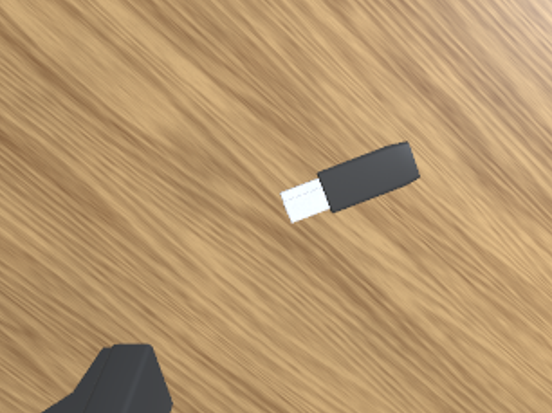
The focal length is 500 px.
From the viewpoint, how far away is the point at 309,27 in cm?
18.6

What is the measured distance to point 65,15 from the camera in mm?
192

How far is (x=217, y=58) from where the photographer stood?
190mm

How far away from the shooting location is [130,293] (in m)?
0.20

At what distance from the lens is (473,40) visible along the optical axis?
0.599ft

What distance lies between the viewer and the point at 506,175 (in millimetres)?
186

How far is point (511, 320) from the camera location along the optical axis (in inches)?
7.47

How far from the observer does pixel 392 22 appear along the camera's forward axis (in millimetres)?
184
